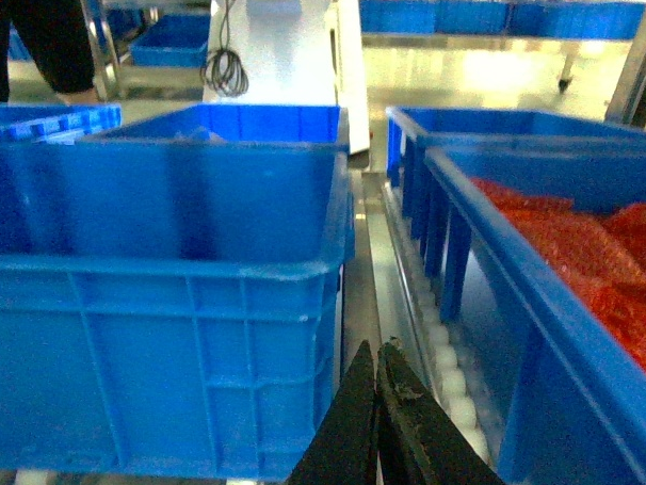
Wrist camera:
**Question:** what's the gap in depth from pixel (x=437, y=465) to pixel (x=336, y=45)
No need to be exact.
**Answer:** Around 121cm deeper.

**Question:** what is the distance from camera to pixel (x=49, y=226) minus the distance to pixel (x=366, y=401)
No need to be exact.
**Answer:** Pixel (x=49, y=226) is 51cm farther back.

**Question:** What's the distance to pixel (x=128, y=418) from the camera position? No need to be exact.
**Answer:** Depth: 27cm.

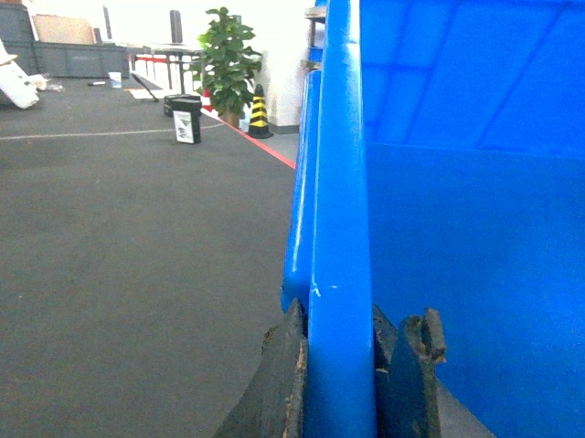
**Question:** what's the gap in depth from pixel (x=160, y=182) to pixel (x=150, y=141)
No need to be exact.
**Answer:** Around 31cm deeper.

**Question:** what is the distance from camera to pixel (x=368, y=124) minus the distance to pixel (x=342, y=128)
No need to be exact.
**Answer:** Pixel (x=368, y=124) is 16cm farther back.

**Question:** What's the distance to pixel (x=537, y=237) from the camera position? No need to be exact.
**Answer:** Depth: 29cm.

